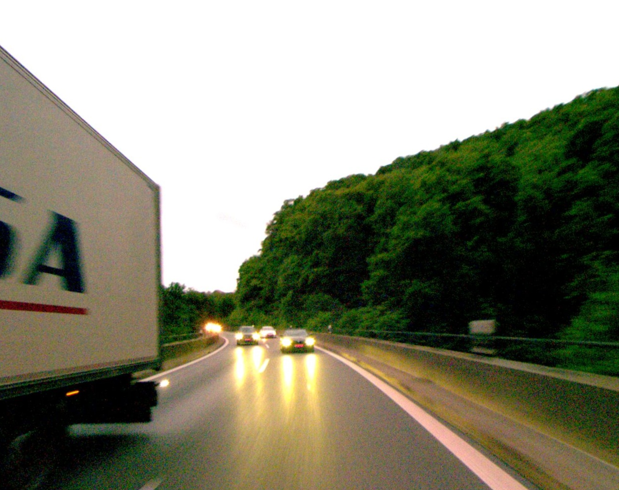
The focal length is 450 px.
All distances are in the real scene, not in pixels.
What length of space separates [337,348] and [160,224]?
63.3 feet

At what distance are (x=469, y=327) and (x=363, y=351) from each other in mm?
47163

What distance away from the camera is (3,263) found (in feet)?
12.4

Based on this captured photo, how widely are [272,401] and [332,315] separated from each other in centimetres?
5991

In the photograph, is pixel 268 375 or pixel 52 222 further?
pixel 268 375

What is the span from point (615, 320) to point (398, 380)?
13.2 m

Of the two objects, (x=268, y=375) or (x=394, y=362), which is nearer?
(x=394, y=362)

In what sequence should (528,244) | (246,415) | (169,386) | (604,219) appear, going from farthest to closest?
(604,219)
(528,244)
(169,386)
(246,415)

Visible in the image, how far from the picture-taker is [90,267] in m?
5.17

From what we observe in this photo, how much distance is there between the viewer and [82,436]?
4.45 m

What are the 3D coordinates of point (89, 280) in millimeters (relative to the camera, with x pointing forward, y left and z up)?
(5078, 2401, -410)

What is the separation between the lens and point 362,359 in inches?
690

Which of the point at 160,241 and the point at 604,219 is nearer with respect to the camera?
the point at 160,241

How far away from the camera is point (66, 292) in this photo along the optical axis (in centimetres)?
459

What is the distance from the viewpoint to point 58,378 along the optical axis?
433 centimetres

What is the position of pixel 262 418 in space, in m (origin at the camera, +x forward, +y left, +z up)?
(7.99, 0.87, -3.19)

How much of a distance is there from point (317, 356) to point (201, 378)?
8874mm

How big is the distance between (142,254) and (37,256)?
8.28 ft

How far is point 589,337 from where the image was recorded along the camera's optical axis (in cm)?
1898

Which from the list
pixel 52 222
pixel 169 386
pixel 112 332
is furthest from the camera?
pixel 169 386

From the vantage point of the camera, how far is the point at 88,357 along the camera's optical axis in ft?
16.1

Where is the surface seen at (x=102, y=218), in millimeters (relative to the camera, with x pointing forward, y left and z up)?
(5592, 2426, 266)

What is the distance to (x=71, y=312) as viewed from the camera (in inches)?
183
